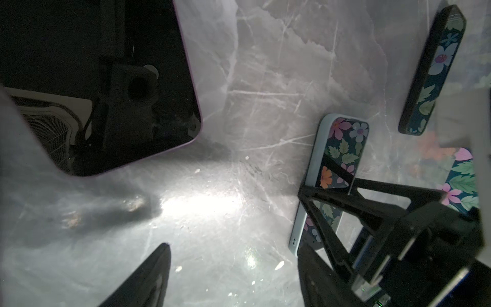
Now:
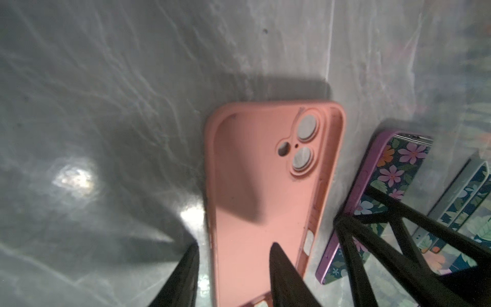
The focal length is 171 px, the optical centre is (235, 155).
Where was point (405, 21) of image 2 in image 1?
out of view
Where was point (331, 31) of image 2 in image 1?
out of view
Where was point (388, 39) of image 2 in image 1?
out of view
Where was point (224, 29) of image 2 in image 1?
out of view
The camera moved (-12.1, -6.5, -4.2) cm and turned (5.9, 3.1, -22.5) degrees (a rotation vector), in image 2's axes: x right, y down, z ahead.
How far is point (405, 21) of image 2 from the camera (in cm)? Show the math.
Match in image 1: out of view, so can't triangulate
Depth ~ 9.9 cm
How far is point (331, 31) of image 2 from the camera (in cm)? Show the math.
Match in image 1: out of view, so can't triangulate
Depth ~ 8.2 cm
